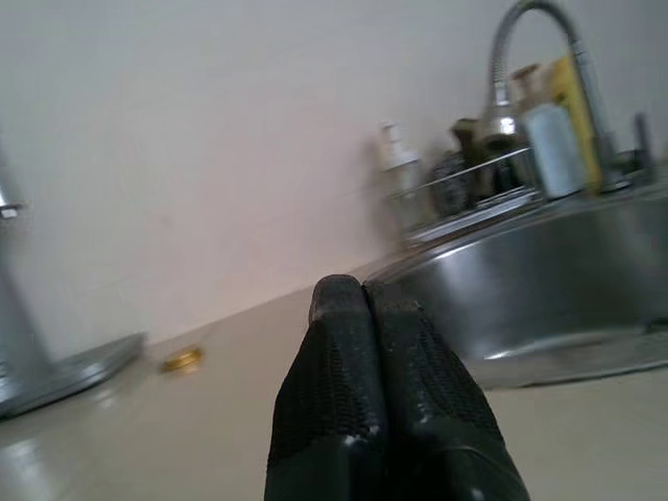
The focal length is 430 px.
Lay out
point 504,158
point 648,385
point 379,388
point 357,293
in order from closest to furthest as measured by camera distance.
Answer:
point 379,388 < point 357,293 < point 648,385 < point 504,158

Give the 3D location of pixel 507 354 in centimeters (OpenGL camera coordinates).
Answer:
(21.3, -13.1, -52.4)

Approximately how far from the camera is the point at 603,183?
1.792ft

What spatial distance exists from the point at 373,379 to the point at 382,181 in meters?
0.59

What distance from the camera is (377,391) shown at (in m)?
0.06

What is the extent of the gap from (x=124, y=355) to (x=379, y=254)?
37.9 cm

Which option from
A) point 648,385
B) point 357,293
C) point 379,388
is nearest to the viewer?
point 379,388

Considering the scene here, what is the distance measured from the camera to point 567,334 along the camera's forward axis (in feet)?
1.75

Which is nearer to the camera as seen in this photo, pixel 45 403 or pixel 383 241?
pixel 45 403

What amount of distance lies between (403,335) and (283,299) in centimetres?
56.5

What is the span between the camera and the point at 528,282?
0.54 m

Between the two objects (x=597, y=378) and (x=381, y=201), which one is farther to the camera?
(x=381, y=201)

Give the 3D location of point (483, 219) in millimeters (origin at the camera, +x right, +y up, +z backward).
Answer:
(203, 40, -584)

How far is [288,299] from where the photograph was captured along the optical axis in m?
0.61

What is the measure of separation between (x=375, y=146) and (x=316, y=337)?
1.935 feet

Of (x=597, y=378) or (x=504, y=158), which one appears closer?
(x=597, y=378)

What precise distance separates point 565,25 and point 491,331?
385mm

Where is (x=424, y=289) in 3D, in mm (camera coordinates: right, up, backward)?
(110, -51, -530)

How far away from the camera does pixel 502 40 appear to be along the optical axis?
0.45m

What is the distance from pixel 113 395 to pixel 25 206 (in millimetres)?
364

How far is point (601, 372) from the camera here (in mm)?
177

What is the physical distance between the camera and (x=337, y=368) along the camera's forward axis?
6.4cm

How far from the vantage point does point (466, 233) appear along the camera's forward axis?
580 mm
